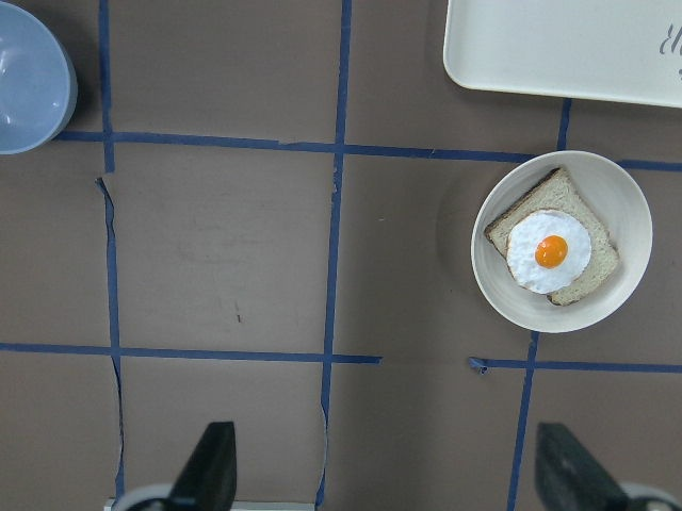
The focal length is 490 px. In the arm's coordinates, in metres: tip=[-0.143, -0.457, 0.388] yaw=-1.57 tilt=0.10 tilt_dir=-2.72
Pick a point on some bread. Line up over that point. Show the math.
Bread: pixel (555, 192)
Where the gripper would land: (340, 240)
Offset right in the image ≈ 0.229 m
Offset up in the image ≈ 0.053 m
Image right, in the arm's axes = (cos(yaw), sin(yaw)) = (cos(-1.57), sin(-1.57)) = (0.001, -1.000)
Image up, in the arm's axes = (-sin(yaw), cos(yaw)) = (1.000, 0.001)
Move = offset right · image right + offset up · image up = 0.229 · (0.001, -1.000) + 0.053 · (1.000, 0.001) = (0.053, -0.229) m
New position = tip + move = (-0.143, -0.457) + (0.053, -0.229) = (-0.090, -0.686) m
Length of the move = √(0.053² + (-0.229)²) = 0.235 m
Lined up before moving (within 0.02 m)? 0.235 ≥ 0.02, so no
